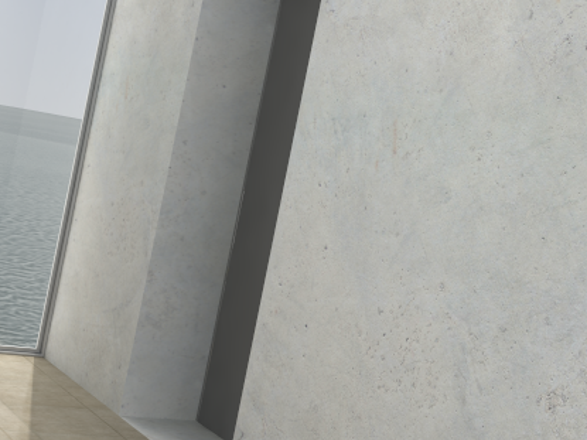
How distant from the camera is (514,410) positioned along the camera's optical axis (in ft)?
10.5

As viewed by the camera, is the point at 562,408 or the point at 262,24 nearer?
the point at 562,408

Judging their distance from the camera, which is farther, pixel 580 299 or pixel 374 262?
pixel 374 262

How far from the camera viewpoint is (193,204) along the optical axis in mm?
5100

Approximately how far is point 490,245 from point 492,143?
27 cm

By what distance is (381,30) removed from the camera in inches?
153

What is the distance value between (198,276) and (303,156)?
3.84 feet

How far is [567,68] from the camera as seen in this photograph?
3.17m

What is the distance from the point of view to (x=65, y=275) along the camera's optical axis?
18.9 ft

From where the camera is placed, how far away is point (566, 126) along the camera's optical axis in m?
3.15

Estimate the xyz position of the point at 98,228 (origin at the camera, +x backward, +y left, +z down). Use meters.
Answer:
(-5.53, 0.86, 0.04)

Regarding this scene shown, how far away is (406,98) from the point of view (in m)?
3.73

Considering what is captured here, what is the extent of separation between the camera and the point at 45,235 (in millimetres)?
5786

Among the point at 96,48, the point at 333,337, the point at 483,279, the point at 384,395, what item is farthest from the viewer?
the point at 96,48

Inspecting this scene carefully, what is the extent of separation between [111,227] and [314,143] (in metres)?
1.57

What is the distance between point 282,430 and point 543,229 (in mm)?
1284

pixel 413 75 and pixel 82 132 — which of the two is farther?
pixel 82 132

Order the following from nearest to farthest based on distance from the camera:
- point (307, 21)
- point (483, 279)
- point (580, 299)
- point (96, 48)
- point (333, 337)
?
point (580, 299) → point (483, 279) → point (333, 337) → point (307, 21) → point (96, 48)

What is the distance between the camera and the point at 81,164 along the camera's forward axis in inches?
228

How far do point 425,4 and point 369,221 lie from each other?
0.67 meters

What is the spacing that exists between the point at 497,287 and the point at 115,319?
7.68 feet

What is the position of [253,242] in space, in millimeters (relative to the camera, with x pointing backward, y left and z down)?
(-5063, 160, 89)

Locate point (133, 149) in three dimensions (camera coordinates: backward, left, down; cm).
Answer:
(-533, 68, -30)
